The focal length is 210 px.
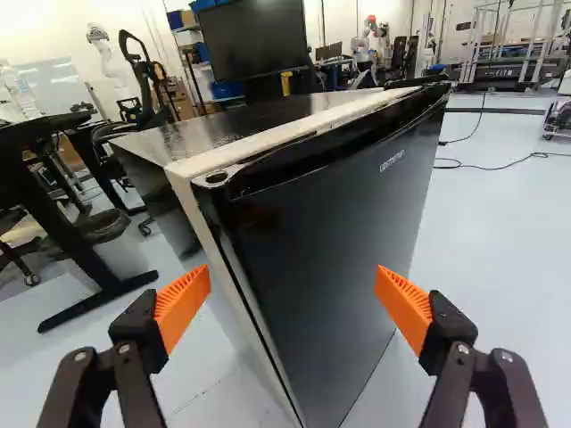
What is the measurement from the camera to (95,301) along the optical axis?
3.530 feet

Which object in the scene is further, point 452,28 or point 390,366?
point 452,28

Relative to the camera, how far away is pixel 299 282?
21.3cm

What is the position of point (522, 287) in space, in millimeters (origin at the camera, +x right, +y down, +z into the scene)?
(957, 271, 870)

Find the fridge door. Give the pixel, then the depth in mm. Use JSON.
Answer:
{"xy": [330, 232], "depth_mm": 223}

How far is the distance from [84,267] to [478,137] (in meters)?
3.659

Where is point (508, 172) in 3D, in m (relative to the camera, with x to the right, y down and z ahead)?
(1.746, -0.414, 1.698)

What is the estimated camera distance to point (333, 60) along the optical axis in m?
6.371

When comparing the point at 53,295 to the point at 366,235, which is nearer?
the point at 366,235

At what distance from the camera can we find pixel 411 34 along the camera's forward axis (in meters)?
7.621

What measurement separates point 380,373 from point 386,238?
584 mm

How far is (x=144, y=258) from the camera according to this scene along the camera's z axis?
1262 mm

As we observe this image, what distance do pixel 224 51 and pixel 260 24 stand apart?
636mm

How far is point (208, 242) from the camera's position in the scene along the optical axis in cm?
19.0

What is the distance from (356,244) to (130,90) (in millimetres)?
3233

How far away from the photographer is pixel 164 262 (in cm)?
131.4

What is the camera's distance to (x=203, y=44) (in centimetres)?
324.3

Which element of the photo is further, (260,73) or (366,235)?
(260,73)
